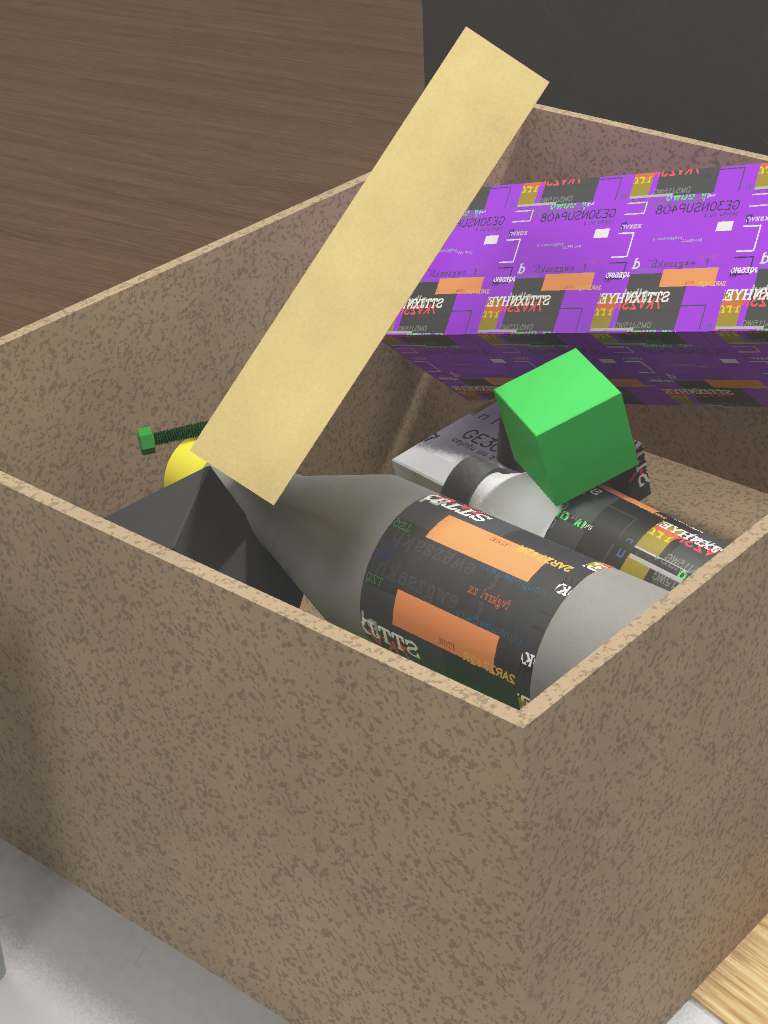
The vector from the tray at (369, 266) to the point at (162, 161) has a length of 292.0 cm.
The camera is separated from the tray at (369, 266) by 59.4 cm.
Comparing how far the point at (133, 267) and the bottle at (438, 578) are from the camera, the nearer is the bottle at (438, 578).
